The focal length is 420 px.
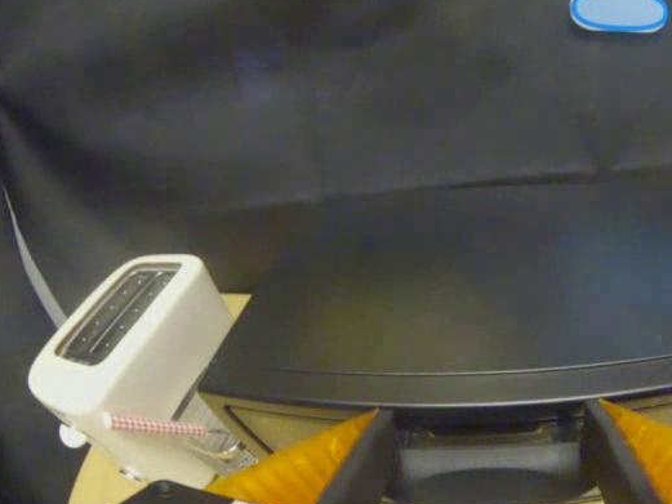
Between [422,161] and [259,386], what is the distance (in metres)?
0.322

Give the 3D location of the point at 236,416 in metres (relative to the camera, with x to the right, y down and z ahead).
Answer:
(-0.059, 0.097, 0.201)

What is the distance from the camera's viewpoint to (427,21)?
33.4 cm

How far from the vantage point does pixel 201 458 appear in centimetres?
30.7

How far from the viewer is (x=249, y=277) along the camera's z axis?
0.597 m

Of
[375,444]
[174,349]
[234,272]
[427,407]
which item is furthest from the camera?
[234,272]

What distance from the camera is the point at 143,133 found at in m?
0.486

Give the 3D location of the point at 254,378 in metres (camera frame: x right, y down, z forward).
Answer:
(-0.043, 0.067, 0.189)

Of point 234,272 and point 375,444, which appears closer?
point 375,444

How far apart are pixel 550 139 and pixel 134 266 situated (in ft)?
1.507

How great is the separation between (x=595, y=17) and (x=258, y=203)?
0.442m

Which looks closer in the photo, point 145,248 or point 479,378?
point 479,378

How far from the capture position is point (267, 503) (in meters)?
0.088

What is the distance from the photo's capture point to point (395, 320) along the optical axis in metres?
0.202

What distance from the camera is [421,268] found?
0.781 ft

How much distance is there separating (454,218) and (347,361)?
0.156 m

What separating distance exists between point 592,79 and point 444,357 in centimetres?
35.2

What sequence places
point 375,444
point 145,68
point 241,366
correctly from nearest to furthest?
point 375,444 → point 241,366 → point 145,68

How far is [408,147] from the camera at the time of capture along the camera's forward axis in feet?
1.361

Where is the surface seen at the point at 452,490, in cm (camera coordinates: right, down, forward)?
(3.6, 10.8, 13.4)

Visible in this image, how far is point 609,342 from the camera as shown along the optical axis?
0.146 metres

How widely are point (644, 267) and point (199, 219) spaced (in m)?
0.514

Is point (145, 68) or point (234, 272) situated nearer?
point (145, 68)
